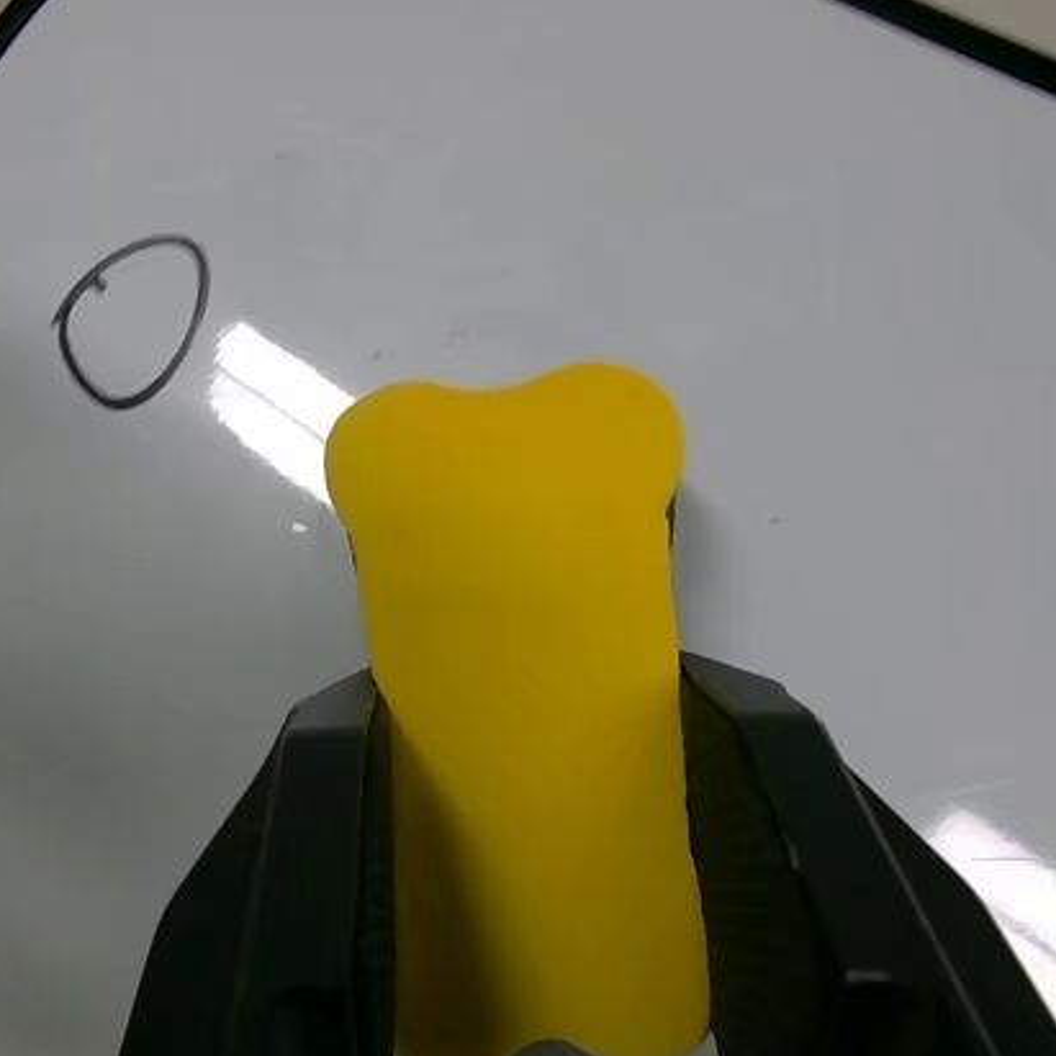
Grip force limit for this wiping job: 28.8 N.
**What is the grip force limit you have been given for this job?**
The grip force limit is 28.8 N.

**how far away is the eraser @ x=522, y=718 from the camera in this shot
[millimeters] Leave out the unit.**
89

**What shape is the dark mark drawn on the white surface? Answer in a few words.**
A rough oval loop

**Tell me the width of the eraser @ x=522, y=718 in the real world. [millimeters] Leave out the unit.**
26

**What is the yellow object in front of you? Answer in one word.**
Eraser

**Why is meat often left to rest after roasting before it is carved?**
Resting helps the meat hold on to its juices when it is cut.

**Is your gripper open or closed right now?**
My gripper is closed around an object.

